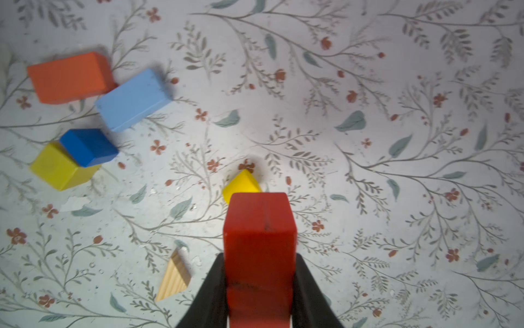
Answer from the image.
The blue cube at [140, 96] and the yellow cube at [55, 167] sit about 0.093 metres from each other.
The true length of the blue cube at [140, 96], not its pixel size, is 0.064 metres.
The yellow cube at [55, 167] lies at roughly 0.160 metres from the camera.
